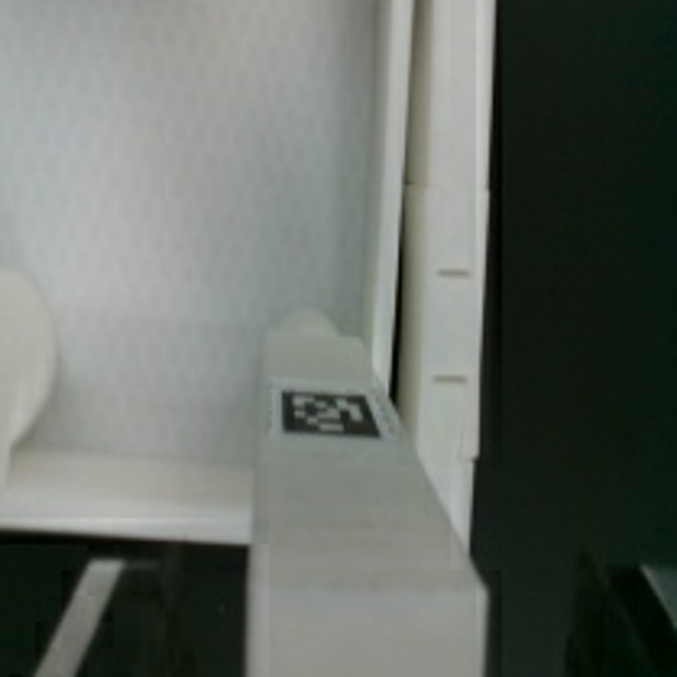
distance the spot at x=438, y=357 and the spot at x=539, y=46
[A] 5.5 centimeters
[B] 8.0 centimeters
B
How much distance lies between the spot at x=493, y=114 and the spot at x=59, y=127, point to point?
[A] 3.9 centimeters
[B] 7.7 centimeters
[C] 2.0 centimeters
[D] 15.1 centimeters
D
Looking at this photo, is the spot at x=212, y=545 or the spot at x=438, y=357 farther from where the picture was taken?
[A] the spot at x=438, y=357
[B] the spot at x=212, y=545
B
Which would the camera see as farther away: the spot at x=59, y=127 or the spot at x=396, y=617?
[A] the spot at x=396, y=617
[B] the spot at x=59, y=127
B
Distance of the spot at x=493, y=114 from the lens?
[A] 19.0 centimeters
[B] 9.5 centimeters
A
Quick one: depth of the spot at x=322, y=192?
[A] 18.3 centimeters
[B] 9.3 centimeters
A
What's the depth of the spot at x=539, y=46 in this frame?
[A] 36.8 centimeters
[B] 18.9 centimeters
B
